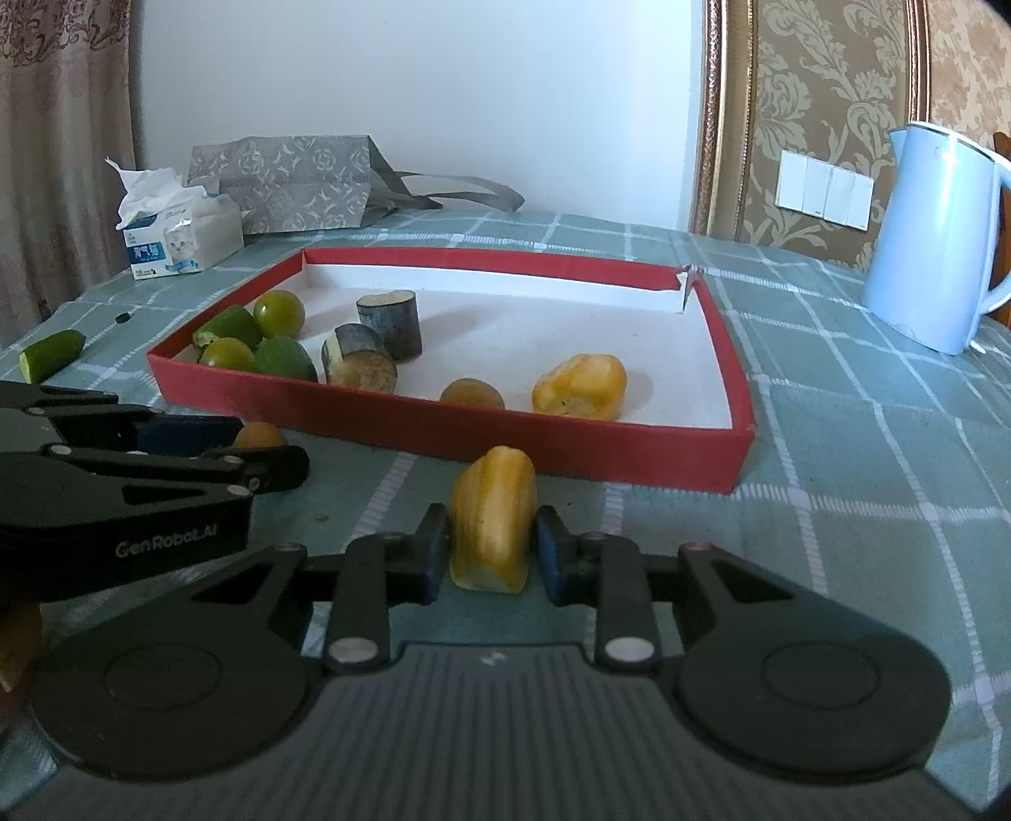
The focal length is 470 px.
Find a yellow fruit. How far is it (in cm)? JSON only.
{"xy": [493, 500], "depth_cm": 13.2}
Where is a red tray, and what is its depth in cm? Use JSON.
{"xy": [608, 451], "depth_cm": 18.1}
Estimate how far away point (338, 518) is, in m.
0.179
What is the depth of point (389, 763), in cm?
3.7
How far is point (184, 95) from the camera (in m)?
0.753
